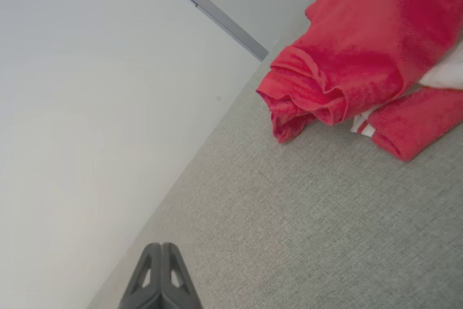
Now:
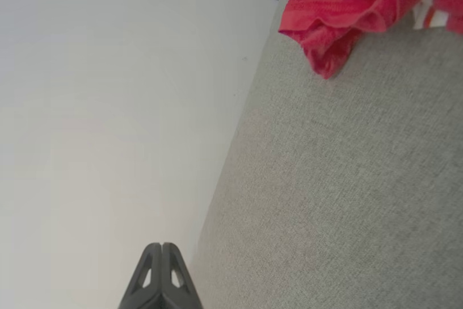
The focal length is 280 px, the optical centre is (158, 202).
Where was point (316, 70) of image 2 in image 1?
[274, 133]
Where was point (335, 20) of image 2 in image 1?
[300, 101]
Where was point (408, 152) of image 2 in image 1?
[320, 218]
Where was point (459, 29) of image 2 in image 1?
[378, 143]
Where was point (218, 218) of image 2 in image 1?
[156, 229]
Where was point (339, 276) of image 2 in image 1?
[246, 301]
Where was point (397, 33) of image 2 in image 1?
[339, 129]
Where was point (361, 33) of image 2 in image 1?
[315, 119]
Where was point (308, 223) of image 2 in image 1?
[234, 253]
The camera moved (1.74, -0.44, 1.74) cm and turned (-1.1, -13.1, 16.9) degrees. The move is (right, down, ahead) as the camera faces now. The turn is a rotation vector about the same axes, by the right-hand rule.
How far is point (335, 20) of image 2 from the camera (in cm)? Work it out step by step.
In image 1: (300, 101)
Lens distortion: too large to triangulate
Depth ~ 16.1 cm
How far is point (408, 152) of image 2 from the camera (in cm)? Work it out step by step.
In image 1: (320, 218)
Lens distortion: too large to triangulate
Depth ~ 13.5 cm
